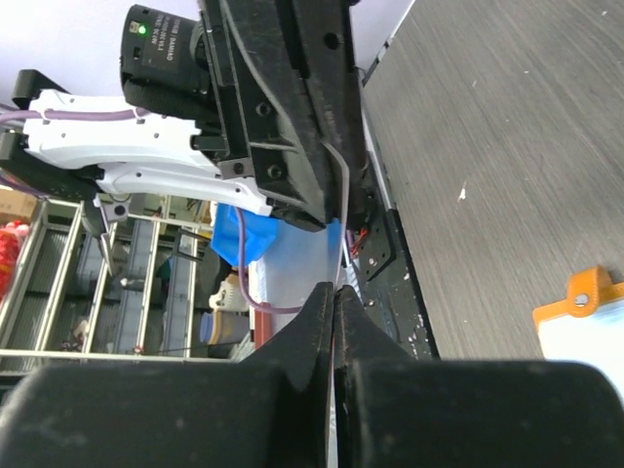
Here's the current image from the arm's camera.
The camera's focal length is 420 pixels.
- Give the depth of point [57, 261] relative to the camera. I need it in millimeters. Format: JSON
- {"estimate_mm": 4080}
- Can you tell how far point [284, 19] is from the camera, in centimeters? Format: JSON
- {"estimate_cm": 17.7}
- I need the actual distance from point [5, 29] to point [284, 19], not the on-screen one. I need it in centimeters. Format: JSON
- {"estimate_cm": 69.6}
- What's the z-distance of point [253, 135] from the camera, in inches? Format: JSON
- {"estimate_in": 7.8}
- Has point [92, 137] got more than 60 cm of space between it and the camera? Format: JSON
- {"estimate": false}
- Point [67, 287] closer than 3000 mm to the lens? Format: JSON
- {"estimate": false}
